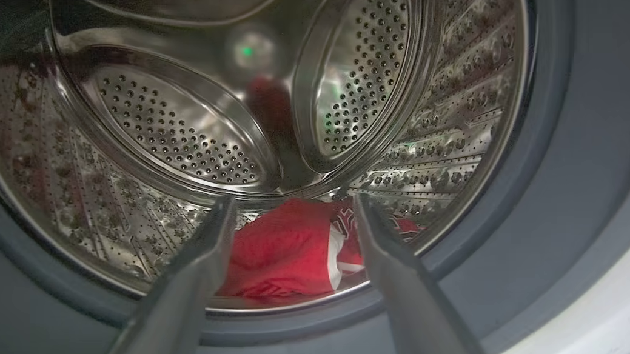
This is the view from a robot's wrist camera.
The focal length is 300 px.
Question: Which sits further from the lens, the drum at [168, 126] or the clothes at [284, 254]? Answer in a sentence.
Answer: That would be the drum.

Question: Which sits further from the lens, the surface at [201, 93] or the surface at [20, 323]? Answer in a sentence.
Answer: That would be the surface at [201, 93].

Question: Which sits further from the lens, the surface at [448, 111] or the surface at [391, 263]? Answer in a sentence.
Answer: That would be the surface at [448, 111].

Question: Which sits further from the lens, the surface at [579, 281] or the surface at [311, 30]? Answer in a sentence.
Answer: That would be the surface at [311, 30].

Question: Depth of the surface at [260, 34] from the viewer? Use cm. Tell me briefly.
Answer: About 41.4cm from the camera.

